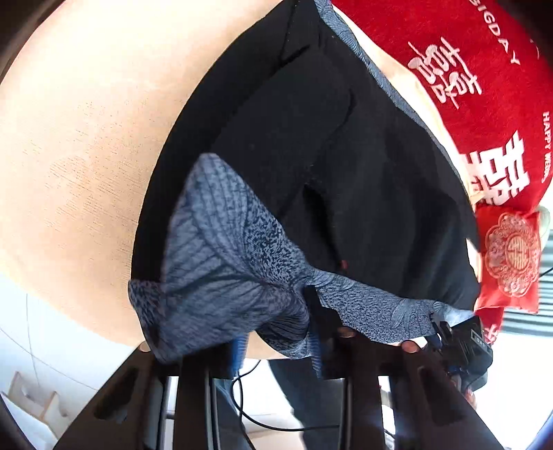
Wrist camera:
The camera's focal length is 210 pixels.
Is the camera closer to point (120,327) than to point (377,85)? yep
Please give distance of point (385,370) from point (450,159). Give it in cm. 53.3
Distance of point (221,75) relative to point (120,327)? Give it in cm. 17.9
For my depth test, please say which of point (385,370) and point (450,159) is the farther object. point (450,159)
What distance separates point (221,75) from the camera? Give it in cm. 8.8
